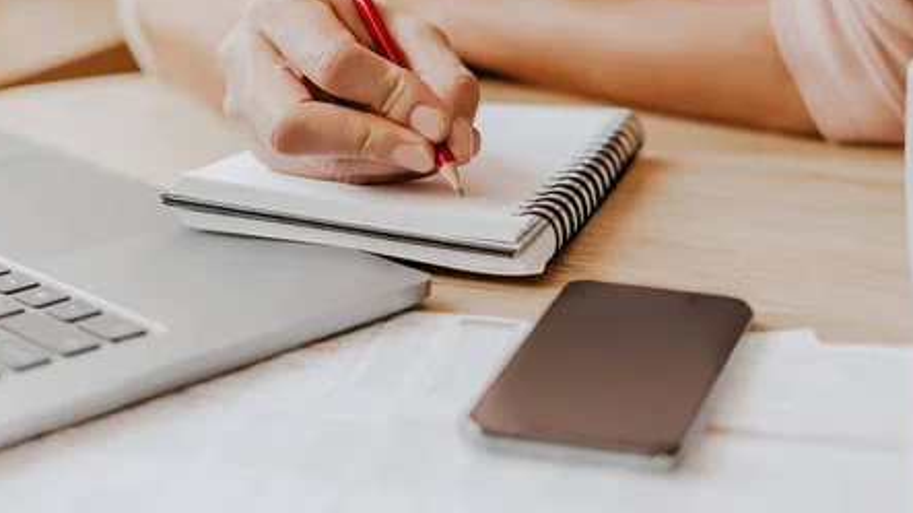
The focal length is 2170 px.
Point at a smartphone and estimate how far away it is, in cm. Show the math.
Position in the image: (613, 375)
Edge pixels: (466, 431), (751, 320)
Apparent size = sqrt((751 - 466)^2 + (431 - 320)^2) = 306 px
Physical size: about 10.3 cm
Depth = focal length * physical size / apparent size = 2170 * 10.3 / 306 = 73.0 cm
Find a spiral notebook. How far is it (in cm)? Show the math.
Position in the image: (427, 215)
Edge pixels: (184, 219), (625, 169)
Apparent size = sqrt((625 - 184)^2 + (219 - 169)^2) = 444 px
Physical size: about 17.6 cm
Depth = focal length * physical size / apparent size = 2170 * 17.6 / 444 = 86.0 cm
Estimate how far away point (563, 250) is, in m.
0.859
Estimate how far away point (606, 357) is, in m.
0.746
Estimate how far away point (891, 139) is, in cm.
100.3
